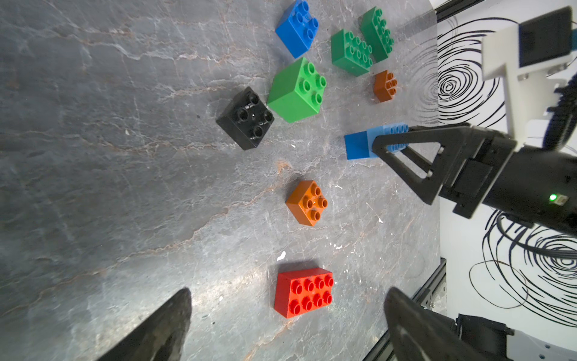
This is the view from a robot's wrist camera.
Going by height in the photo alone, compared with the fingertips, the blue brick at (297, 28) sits higher.
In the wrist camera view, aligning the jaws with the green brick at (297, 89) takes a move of 0.9 cm to the right and 7.7 cm up.
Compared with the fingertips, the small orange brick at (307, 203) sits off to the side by 2.0 cm to the right.
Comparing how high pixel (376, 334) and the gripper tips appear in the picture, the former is lower.
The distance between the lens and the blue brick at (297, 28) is 18.8 cm.
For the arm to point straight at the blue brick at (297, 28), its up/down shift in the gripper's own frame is 12.4 cm up.
